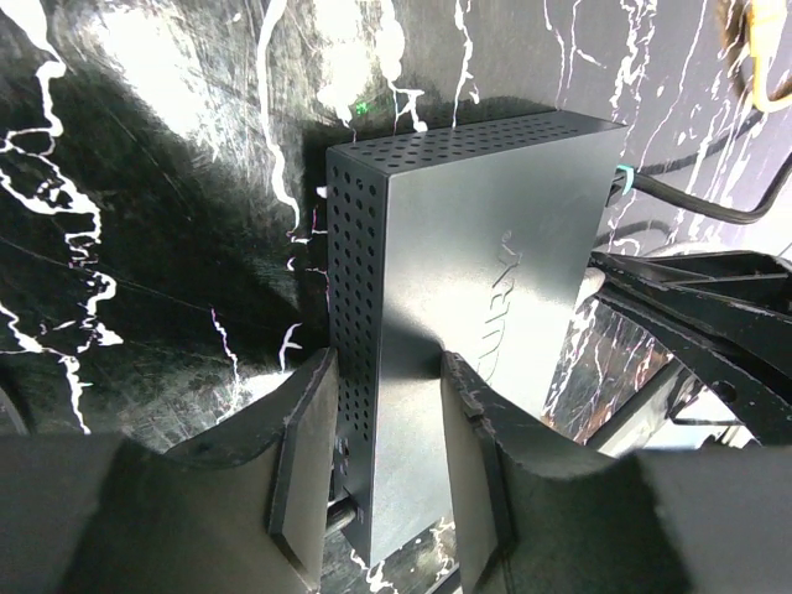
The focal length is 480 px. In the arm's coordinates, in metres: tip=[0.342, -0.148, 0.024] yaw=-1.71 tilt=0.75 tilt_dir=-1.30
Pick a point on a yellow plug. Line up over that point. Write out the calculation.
Yellow plug: pixel (765, 24)
Spot straight below the gripper: (391, 364)
Offset right in the image ≈ 0.227 m
Offset up in the image ≈ 0.084 m
Image right, in the arm's axes = (cos(yaw), sin(yaw)) = (cos(-1.71), sin(-1.71)) = (-0.139, -0.990)
Image up, in the arm's axes = (-sin(yaw), cos(yaw)) = (0.990, -0.139)
Move = offset right × image right + offset up × image up = 0.227 × (-0.139, -0.990) + 0.084 × (0.990, -0.139) = (0.052, -0.236) m
Target = tip + move = (0.342, -0.148) + (0.052, -0.236) = (0.394, -0.384) m
Distance to move = √(0.052² + (-0.236)²) = 0.242 m
Lined up already (within 0.02 m)? 0.242 ≥ 0.02, so no
